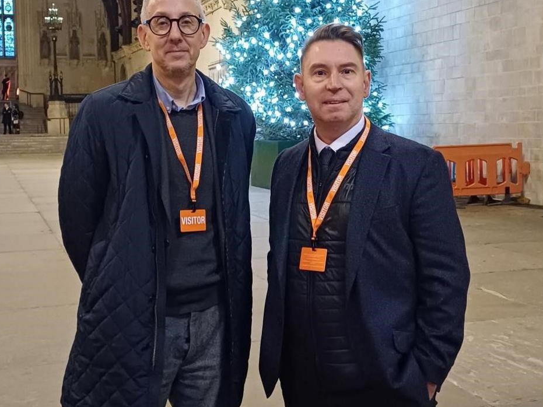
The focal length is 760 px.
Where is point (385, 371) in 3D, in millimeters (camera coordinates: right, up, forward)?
(316, -466, 2115)

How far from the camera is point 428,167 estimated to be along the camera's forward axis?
2185 millimetres

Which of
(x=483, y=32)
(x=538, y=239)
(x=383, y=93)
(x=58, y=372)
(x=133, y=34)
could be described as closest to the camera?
(x=58, y=372)

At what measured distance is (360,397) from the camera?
2219 mm

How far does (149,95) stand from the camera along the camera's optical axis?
234 cm

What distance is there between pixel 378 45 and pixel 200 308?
13558 millimetres

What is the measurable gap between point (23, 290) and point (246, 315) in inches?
177

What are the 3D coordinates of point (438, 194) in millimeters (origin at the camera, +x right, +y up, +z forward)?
(476, 26, 2166)

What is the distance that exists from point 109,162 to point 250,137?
535mm

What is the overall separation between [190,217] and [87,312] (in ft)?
1.38

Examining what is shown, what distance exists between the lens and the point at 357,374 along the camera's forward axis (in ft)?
7.14

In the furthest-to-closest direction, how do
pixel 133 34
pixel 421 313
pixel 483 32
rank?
pixel 133 34 > pixel 483 32 > pixel 421 313

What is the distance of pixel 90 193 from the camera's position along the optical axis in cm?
232

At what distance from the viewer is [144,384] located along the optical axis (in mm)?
2248

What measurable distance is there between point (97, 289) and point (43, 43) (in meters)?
44.0

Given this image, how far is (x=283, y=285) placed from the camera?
7.39 feet

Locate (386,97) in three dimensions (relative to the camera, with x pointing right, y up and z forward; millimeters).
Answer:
(2449, 2269, 16211)

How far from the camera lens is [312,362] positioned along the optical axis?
2.25m

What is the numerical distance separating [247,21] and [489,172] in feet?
19.2

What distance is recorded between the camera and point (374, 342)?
2113mm

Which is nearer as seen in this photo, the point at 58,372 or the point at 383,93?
the point at 58,372

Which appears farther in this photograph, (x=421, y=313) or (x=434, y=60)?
(x=434, y=60)

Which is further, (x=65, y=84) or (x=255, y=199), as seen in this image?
(x=65, y=84)
